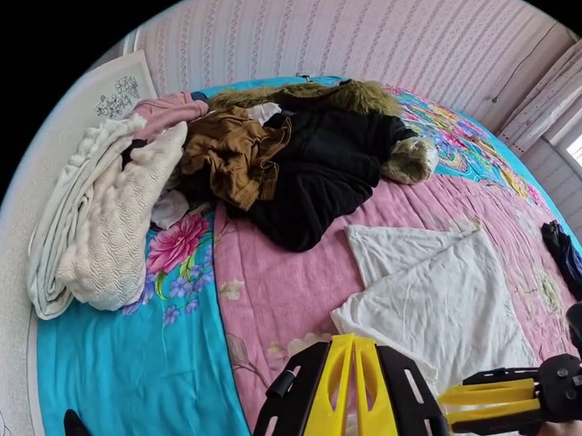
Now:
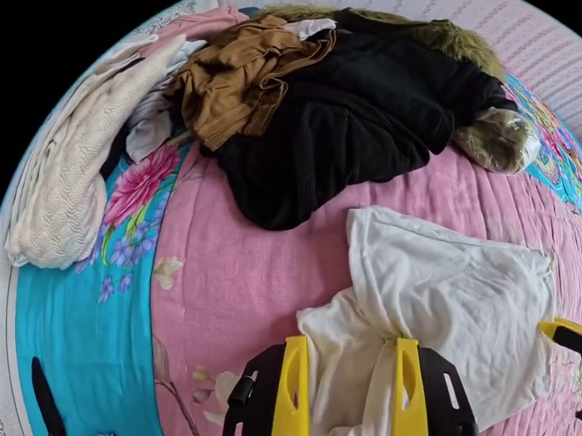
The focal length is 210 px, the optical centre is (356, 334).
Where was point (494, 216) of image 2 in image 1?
[423, 211]
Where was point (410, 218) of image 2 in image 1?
[374, 228]
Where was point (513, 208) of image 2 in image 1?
[435, 201]
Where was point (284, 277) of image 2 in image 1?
[317, 274]
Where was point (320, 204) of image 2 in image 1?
[323, 232]
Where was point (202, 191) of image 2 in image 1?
[241, 238]
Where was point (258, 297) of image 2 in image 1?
[304, 288]
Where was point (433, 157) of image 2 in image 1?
[374, 189]
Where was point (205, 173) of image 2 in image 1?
[238, 228]
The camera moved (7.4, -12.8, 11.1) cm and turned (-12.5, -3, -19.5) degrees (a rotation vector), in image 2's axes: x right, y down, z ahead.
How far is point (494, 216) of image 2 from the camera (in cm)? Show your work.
Same point in image 1: (423, 211)
Lens distortion: too large to triangulate
Depth by eye ≈ 27.8 cm
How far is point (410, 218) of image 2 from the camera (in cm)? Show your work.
Same point in image 1: (374, 228)
Lens distortion: too large to triangulate
Depth by eye ≈ 22.8 cm
